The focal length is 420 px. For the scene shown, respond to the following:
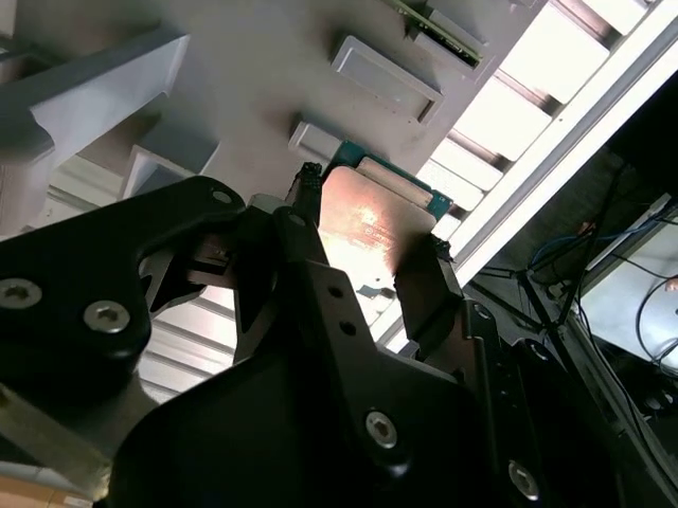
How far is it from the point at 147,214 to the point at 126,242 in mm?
11

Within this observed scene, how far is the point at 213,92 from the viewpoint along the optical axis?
0.223 m

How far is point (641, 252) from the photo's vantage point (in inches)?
44.69

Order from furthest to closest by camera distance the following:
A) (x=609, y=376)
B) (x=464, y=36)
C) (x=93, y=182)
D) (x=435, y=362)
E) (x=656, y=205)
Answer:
(x=609, y=376) > (x=656, y=205) > (x=93, y=182) > (x=464, y=36) > (x=435, y=362)

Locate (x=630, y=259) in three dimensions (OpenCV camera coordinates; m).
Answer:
(0.813, 0.022, 1.152)

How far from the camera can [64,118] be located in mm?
127

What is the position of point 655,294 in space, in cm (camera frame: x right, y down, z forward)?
(94.0, 12.7, 122.7)

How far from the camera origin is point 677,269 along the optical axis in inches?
45.97

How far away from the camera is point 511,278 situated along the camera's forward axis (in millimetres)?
1233

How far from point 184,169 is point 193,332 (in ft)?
0.568

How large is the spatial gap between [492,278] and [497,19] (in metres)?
1.150

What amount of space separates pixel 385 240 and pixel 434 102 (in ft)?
0.328

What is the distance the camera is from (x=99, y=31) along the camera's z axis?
20.7 cm

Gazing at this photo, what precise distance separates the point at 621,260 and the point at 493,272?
0.341m

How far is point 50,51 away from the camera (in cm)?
21.3

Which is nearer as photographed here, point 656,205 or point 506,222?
point 506,222

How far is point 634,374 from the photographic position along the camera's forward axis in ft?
5.135

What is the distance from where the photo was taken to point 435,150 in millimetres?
246

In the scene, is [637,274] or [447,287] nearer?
[447,287]

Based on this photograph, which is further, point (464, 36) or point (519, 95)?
point (519, 95)

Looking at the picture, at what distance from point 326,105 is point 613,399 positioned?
1.114 m

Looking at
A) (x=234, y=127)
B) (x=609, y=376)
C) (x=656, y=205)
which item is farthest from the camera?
(x=609, y=376)

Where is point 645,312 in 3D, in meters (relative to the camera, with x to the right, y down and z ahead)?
(0.946, 0.187, 1.274)
